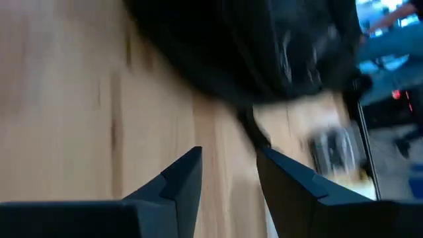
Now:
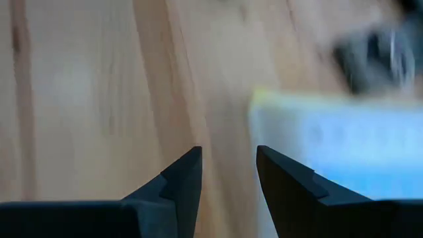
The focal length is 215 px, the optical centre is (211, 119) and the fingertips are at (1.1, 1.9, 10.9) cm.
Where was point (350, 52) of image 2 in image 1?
[319, 145]
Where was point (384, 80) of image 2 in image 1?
[337, 166]
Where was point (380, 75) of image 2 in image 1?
[335, 161]
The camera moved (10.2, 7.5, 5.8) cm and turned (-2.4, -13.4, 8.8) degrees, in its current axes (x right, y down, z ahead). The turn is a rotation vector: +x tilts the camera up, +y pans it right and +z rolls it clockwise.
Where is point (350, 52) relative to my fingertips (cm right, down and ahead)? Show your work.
In image 1: (319, 145)
Lens distortion: small
Without the rotation = (319, 145) rotated by (2.4, 13.4, -8.8) degrees = (394, 116)
Disparity in y = 116 - 52 = 64 px
Pixels from centre = 116 - 119 = -3 px
Depth = (focal length × move down - pixels from centre × move ahead) / disparity = (215 × 7.5 - (-3) × 5.8) / 64 = (1612.5 - (-17.4)) / 64 = 1629.9 / 64 = 25.5 cm
Right of the camera ≈ 16.7 cm
Down from the camera ≈ -8.1 cm
From the fingertips = (right, down, depth) - fingertips = (16.7, -8.1, 25.5) - (1.1, 1.9, 10.9) = (15.6, -10.0, 14.6) cm
If I closed now, would that point be between the fingertips? no
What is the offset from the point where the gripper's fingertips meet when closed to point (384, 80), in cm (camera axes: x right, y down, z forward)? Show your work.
In image 1: (337, 166)
Lens distortion: small
Without the rotation = (337, 166) rotated by (2.4, 13.4, -8.8) degrees = (422, 137)
Disparity in y = 137 - 80 = 57 px
Pixels from centre = 137 - 119 = 18 px
Depth = (focal length × move down - pixels from centre × move ahead) / disparity = (215 × 7.5 - 18 × 5.8) / 57 = (1612.5 - 104.4) / 57 = 1508.1 / 57 = 26.5 cm
Right of the camera ≈ 21.7 cm
Down from the camera ≈ -4.8 cm
From the fingertips = (right, down, depth) - fingertips = (21.7, -4.8, 26.5) - (1.1, 1.9, 10.9) = (20.6, -6.7, 15.6) cm
If I closed now, would that point be between the fingertips? no
